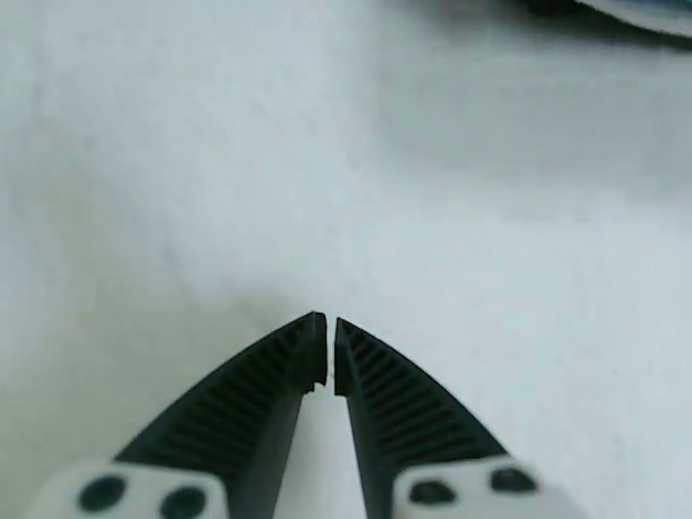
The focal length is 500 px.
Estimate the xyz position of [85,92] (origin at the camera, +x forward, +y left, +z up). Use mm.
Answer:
(167, 86, 55)

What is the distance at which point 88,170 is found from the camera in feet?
0.53

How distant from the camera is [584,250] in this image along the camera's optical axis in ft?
0.51

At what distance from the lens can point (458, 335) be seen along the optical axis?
0.15 metres

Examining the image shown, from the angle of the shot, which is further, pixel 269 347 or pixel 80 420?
pixel 80 420

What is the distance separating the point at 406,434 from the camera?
0.296ft

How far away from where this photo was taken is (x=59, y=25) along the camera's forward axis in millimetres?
173

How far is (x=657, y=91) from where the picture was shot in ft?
0.55

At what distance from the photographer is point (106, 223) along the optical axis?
0.16 m

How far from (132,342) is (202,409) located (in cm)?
6.3

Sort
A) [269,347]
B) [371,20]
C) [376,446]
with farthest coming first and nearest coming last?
1. [371,20]
2. [269,347]
3. [376,446]

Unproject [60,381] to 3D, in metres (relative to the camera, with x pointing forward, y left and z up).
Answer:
(0.146, 0.083, -0.035)

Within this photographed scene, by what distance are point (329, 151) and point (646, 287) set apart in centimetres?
10.8

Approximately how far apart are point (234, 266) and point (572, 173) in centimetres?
11.2

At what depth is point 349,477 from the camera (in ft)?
0.45

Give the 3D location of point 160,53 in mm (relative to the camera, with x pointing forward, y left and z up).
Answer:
(171, 63, 70)

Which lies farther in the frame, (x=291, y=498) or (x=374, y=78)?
(x=374, y=78)

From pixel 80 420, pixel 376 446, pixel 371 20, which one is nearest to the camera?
pixel 376 446

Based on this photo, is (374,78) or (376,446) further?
(374,78)

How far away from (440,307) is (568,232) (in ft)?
0.16

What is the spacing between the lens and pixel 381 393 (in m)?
0.10

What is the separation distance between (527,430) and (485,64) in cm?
11.8

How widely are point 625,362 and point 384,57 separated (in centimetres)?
12.4
